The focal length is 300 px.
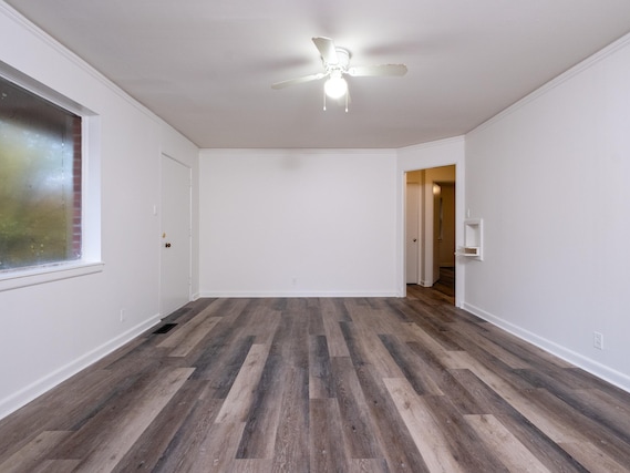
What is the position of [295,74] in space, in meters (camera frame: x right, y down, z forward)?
(-0.17, -1.44, 2.67)

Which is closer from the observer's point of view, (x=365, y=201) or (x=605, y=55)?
(x=605, y=55)

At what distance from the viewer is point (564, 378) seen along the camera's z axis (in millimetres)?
2269

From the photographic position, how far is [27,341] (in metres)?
1.98

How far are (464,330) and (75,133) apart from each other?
4.33 metres

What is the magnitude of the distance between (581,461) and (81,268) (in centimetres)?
346

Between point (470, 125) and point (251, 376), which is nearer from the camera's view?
point (251, 376)

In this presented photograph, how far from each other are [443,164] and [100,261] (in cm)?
448

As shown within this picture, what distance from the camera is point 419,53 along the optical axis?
2.32 metres

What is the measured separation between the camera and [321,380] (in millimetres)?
2237

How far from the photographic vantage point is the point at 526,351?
2.78 metres

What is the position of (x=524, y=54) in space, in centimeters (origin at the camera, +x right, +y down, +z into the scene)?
(164, -142, 232)

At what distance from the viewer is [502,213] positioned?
3481 mm

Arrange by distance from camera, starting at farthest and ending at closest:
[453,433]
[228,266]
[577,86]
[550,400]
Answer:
[228,266] > [577,86] > [550,400] > [453,433]

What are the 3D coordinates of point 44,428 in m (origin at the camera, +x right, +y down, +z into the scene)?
(-1.54, 1.09, 1.72)

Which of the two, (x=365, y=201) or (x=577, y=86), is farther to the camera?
(x=365, y=201)

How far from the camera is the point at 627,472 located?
4.52ft

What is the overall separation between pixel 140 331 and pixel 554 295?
4.17m

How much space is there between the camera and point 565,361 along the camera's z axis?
8.37 ft

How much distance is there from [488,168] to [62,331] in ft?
15.1

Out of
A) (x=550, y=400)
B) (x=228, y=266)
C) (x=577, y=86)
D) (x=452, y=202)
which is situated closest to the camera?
(x=550, y=400)

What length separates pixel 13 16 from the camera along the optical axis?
74.5 inches

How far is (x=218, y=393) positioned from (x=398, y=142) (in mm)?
4106
